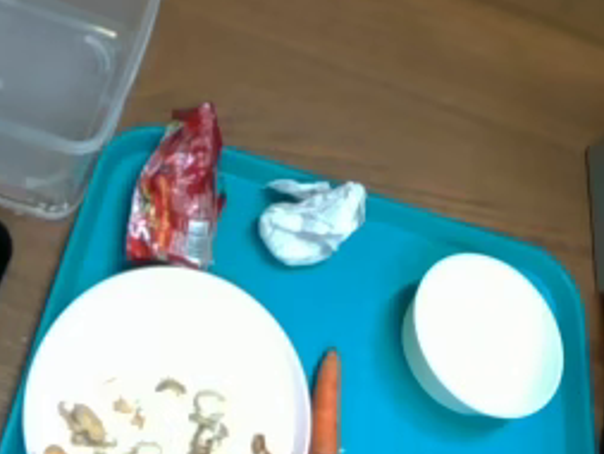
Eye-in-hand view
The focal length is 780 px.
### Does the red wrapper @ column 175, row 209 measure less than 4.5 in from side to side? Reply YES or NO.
YES.

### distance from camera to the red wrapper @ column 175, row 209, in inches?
About 22.2 in.

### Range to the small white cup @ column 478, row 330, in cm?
About 56.7 cm.

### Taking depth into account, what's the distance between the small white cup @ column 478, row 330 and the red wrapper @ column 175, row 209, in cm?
About 23.9 cm.

